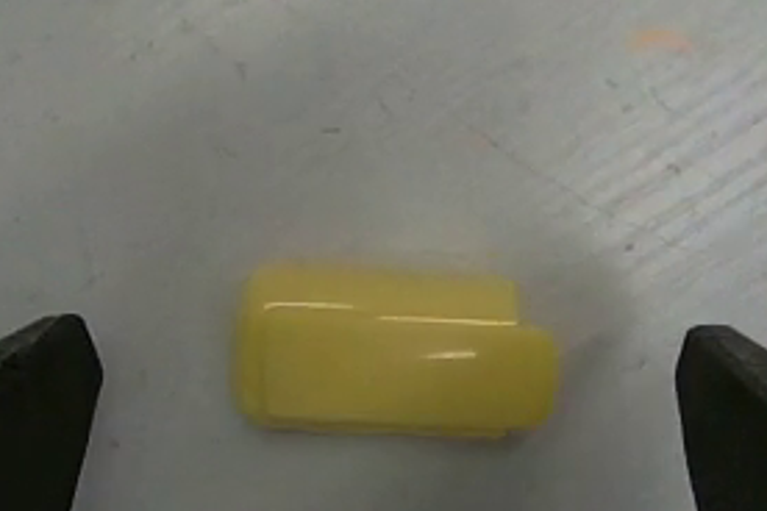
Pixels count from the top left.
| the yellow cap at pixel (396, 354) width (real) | 23 millimeters |
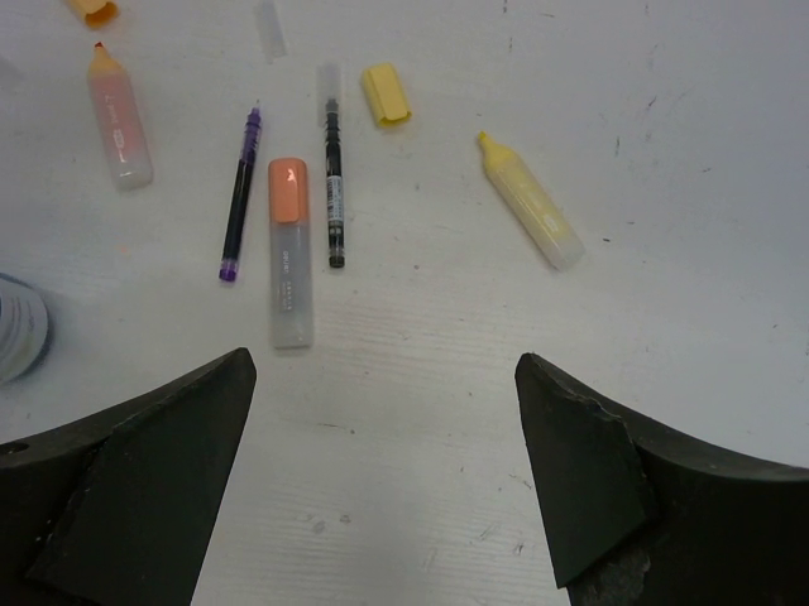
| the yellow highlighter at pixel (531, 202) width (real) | 25 millimeters |
